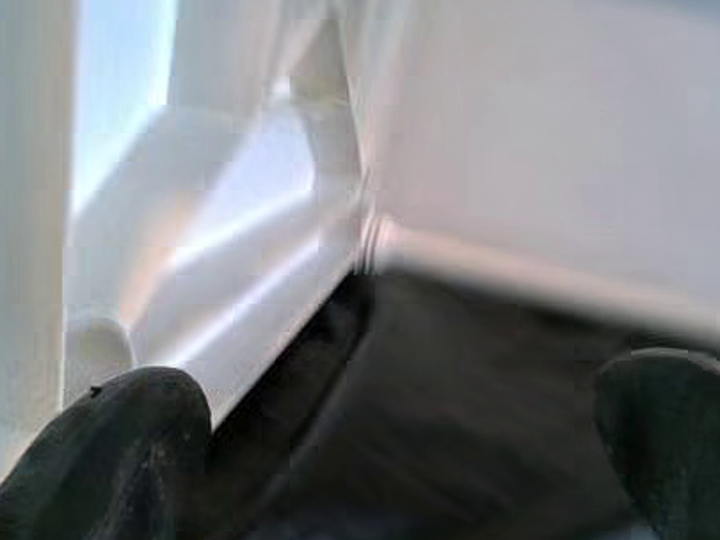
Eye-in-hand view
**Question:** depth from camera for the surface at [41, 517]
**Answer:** 6.1 centimeters

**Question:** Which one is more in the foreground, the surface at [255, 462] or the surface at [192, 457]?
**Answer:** the surface at [192, 457]

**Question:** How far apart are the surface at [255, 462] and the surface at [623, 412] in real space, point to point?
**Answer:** 22.6 centimeters

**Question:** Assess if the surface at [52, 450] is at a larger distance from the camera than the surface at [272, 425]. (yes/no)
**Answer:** no

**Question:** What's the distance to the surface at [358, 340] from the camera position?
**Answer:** 44.8 centimeters

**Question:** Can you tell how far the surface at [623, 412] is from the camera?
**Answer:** 9.2 centimeters

